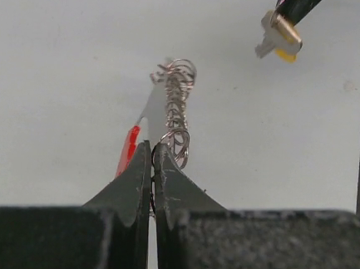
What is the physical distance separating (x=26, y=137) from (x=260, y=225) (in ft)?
1.42

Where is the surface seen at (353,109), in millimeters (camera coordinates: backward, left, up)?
(-358, -185, 28)

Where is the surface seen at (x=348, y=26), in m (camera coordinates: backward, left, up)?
(-0.376, -0.194, 0.125)

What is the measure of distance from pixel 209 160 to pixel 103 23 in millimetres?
236

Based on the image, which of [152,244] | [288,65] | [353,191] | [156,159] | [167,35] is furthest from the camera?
[167,35]

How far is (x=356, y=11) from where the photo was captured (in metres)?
0.38

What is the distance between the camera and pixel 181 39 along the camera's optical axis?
16.01 inches

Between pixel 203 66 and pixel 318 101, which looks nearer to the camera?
pixel 318 101

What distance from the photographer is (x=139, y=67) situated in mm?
408

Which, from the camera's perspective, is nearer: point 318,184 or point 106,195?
point 106,195

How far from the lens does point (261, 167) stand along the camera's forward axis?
360 mm

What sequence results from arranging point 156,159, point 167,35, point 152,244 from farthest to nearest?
point 167,35 > point 156,159 > point 152,244

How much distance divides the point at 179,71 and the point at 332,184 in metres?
0.21

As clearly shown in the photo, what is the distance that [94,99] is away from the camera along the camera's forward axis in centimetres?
40.8

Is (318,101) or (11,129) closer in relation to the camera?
(318,101)

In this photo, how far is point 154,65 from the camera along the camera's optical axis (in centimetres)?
40.5

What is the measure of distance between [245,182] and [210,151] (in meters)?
0.05

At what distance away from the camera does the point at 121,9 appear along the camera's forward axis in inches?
16.97

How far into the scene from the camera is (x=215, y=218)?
3.5 centimetres

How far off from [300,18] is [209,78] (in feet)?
0.77

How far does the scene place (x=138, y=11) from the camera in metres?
0.42

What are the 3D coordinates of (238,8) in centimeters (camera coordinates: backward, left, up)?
(-40.3, -7.4, 16.0)

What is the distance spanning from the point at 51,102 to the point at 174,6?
208mm
